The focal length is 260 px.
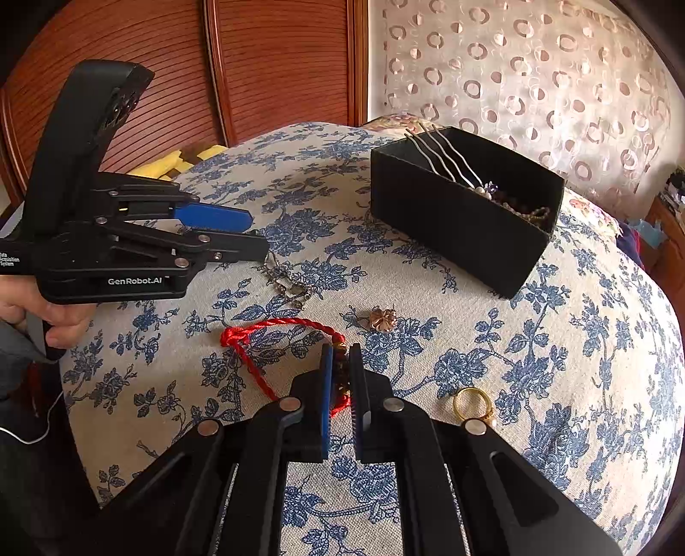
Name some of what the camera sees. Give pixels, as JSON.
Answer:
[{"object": "limp red braided cord bracelet", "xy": [274, 329]}]

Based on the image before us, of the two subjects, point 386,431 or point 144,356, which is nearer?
point 386,431

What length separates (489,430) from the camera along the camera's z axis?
0.064m

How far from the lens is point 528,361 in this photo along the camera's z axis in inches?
4.75

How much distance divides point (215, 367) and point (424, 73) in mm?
2253

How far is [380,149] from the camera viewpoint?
0.543 feet

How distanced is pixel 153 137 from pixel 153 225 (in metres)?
0.640

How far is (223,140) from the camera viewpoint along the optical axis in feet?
2.499

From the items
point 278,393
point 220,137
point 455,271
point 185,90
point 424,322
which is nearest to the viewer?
point 278,393

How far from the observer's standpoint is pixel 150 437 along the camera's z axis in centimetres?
9.7

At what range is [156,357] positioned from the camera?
129 mm

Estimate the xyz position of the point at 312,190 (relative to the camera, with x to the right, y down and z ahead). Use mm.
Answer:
(-27, -93, 235)

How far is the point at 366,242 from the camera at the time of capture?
18.5 cm

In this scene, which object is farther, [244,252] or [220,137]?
[220,137]

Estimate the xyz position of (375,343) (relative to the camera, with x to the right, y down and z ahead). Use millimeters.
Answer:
(18, 29, 135)

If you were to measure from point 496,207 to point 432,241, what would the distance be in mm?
58

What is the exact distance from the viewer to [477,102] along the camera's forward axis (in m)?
1.365
